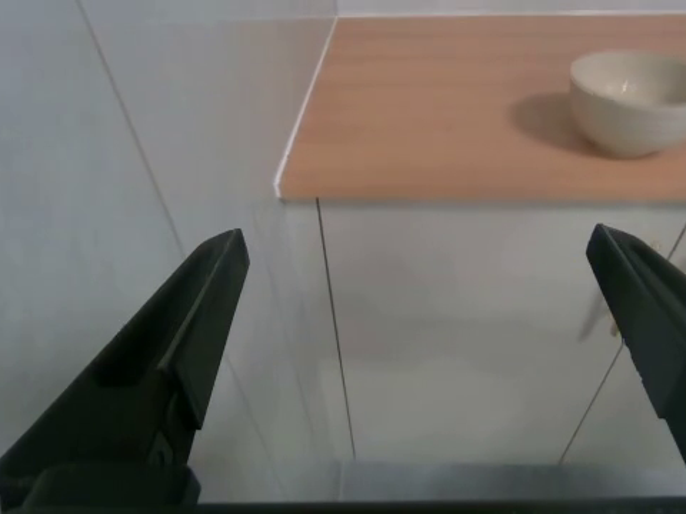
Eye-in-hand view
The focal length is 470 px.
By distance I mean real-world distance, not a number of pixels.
The vector from the spot at pixel [370, 52] to the spot at pixel [103, 112] has a length of 58.5 centimetres.
The vector from the spot at pixel [135, 192] to the spot at pixel [672, 62] has a length of 53.4 centimetres.
The vector from the spot at pixel [493, 286] to the spot at pixel [545, 441] has a length of 46.8 centimetres.
The spot at pixel [370, 52] sits 70.4 centimetres from the camera.
The camera depth at the spot at pixel [493, 286] is 52.6 centimetres.
